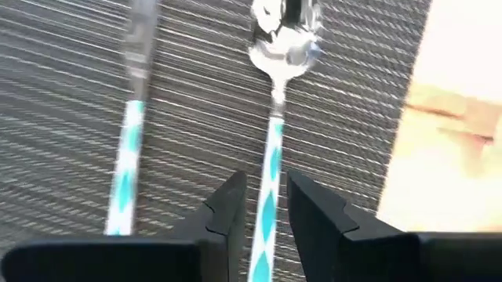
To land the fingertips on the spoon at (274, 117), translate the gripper zero inches to the right, one inch up and two inches forward.
